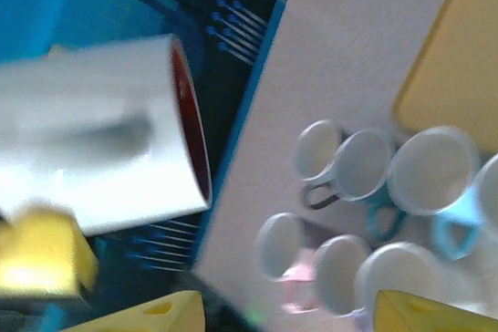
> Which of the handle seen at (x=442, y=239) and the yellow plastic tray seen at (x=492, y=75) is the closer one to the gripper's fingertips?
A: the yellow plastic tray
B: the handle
B: the handle
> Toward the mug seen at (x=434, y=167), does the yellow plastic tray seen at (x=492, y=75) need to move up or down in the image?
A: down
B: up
A: down
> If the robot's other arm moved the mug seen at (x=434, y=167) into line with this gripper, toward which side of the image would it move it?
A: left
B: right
A: left
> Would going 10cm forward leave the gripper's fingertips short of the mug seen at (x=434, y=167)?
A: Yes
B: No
A: Yes
